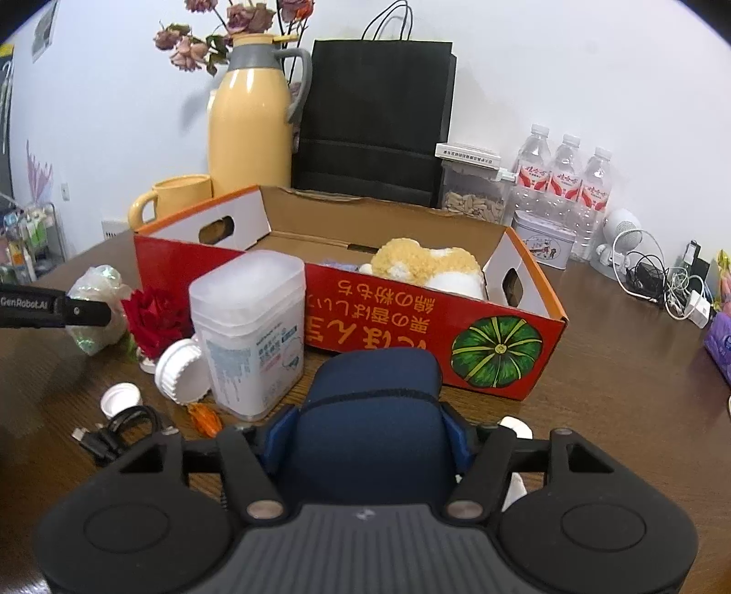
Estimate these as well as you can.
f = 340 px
With the spot at <618, 543> set to zero depth, the spot at <437, 462> sits at 64 mm.
From the camera's viewpoint, the closer of the spot at <332, 297> and the spot at <312, 121> is the spot at <332, 297>.
The spot at <638, 402> is at a depth of 237 mm.
